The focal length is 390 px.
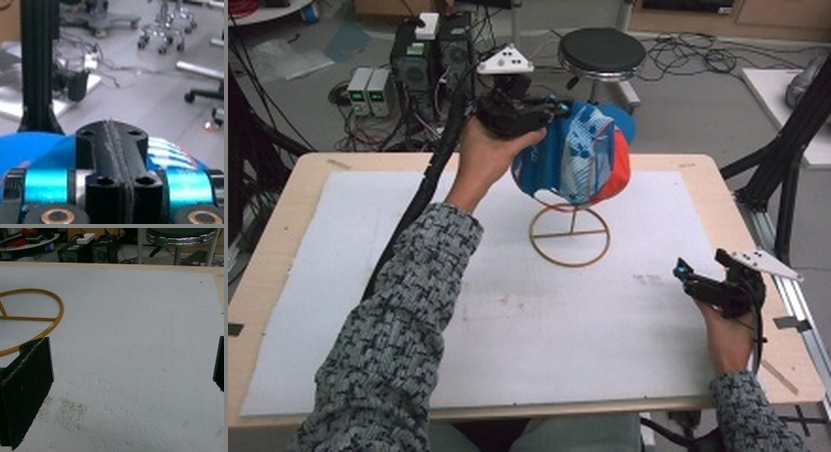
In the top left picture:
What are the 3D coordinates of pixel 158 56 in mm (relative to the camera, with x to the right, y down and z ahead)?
(340, -416, 3080)

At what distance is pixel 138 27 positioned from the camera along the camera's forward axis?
12.114 feet

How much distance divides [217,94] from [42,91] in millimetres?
1322

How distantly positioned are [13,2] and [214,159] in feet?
6.04

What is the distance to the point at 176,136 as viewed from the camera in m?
2.02

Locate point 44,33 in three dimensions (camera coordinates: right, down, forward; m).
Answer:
(-0.218, -0.249, 1.249)

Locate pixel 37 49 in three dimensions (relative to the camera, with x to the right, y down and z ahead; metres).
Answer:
(-0.244, -0.200, 1.262)

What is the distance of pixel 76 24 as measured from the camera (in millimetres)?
3592

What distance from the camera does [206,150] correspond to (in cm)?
192.8

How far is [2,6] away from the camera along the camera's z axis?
2.75m

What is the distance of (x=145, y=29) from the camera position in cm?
342.3

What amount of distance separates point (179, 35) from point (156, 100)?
48.35 inches

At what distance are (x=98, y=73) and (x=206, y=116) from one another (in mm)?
809

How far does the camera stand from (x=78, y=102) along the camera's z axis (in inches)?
87.92

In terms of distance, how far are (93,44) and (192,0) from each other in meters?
2.12

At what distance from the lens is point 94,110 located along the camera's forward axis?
85.86 inches

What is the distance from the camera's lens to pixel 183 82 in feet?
8.72
